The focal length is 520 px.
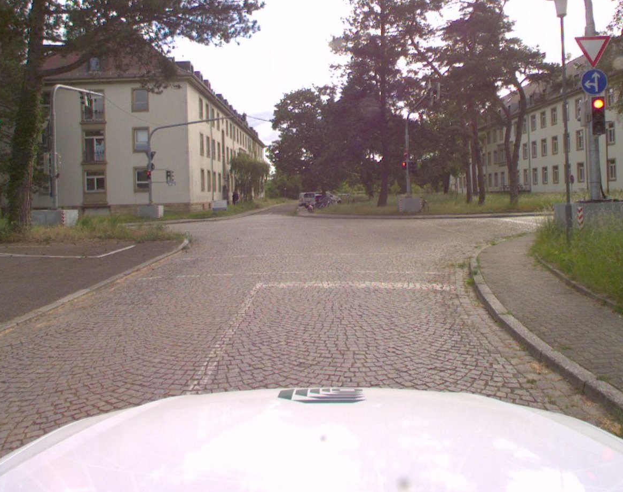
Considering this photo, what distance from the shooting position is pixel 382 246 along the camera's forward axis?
14.8 metres

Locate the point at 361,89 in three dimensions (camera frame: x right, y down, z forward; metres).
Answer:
(3.76, -11.67, 38.08)

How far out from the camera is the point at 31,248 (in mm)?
15708

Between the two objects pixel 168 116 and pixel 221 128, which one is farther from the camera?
pixel 221 128

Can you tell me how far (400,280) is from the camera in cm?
928

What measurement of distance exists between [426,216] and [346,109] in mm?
11113

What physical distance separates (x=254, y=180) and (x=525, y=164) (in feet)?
123

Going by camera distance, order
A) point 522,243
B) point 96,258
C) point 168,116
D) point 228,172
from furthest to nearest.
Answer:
point 228,172, point 168,116, point 522,243, point 96,258

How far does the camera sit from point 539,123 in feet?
214

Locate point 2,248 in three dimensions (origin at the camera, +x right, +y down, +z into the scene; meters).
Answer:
(-9.35, 0.05, 15.77)

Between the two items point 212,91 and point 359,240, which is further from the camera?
point 212,91

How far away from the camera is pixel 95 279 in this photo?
10288 mm

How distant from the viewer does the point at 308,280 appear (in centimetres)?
934

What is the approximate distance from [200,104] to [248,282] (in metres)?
44.1

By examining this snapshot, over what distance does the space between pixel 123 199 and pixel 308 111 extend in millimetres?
20140

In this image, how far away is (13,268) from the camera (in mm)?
11780

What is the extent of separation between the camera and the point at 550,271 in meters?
9.18

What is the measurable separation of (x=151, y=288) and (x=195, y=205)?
38340mm

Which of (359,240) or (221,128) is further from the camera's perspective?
(221,128)

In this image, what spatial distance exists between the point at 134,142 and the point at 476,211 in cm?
2939

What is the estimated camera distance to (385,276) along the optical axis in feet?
31.8

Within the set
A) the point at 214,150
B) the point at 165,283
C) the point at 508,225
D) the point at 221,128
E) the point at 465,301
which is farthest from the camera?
the point at 221,128

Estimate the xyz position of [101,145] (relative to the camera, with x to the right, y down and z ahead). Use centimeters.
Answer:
(-2064, -980, 5020)
